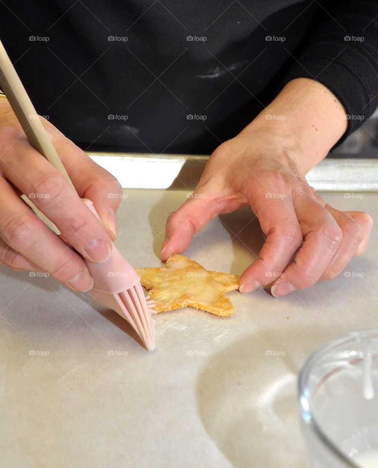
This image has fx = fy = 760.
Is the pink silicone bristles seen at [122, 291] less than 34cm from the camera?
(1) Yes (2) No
2

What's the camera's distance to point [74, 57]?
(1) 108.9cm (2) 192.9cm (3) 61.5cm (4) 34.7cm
3

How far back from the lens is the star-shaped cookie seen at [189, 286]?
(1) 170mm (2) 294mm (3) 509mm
3

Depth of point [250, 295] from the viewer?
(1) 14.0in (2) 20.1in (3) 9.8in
2

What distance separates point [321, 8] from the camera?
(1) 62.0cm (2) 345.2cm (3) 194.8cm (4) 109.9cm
1

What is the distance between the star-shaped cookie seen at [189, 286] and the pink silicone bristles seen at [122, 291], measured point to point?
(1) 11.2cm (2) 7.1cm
2

